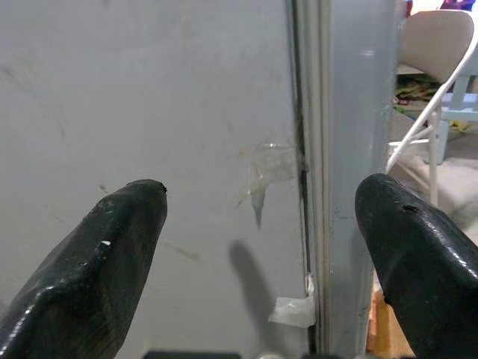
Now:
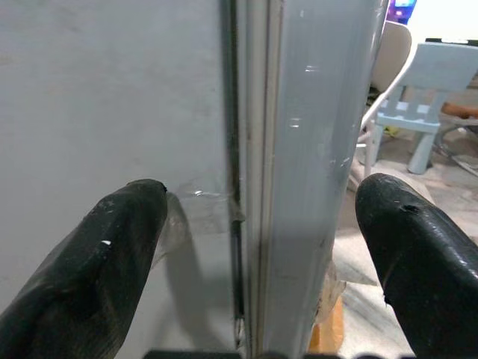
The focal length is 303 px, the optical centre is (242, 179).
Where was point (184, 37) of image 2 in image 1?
[258, 34]
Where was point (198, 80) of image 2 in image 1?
[267, 62]
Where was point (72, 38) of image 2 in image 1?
[187, 45]
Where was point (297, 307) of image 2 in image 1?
[353, 248]
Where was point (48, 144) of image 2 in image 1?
[167, 120]
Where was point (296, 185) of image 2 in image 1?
[341, 133]
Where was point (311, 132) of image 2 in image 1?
[349, 89]
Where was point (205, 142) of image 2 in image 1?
[273, 106]
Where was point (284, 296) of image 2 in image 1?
[341, 237]
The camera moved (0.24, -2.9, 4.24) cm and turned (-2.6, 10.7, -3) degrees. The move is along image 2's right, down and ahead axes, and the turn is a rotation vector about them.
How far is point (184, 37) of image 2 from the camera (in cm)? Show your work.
Same point in image 1: (258, 34)
Lens distortion: small
Without the rotation = (258, 34) rotated by (2.6, -10.7, 3) degrees = (209, 15)
Shift in x = 209 - 184 = 25 px
Pixels from centre = 209 - 242 = -33 px
Depth = (focal length * move right - pixels from centre * move ahead) / shift = (303 * 0.24 - (-33) * 4.24) / 25 = (72.72 - (-139.92)) / 25 = 212.64 / 25 = 8.5 cm
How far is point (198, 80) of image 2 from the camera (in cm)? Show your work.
Same point in image 1: (267, 62)
Lens distortion: small
Without the rotation = (267, 62) rotated by (2.6, -10.7, 3) degrees = (217, 46)
Shift in y = 46 - 80 = -34 px
Pixels from centre = 46 - 179 = -133 px
Depth = (focal length * move down - pixels from centre * move ahead) / shift = (303 * (-2.9) - (-133) * 4.24) / (-34) = (-878.7 - (-563.92)) / (-34) = -314.78 / (-34) = 9.3 cm
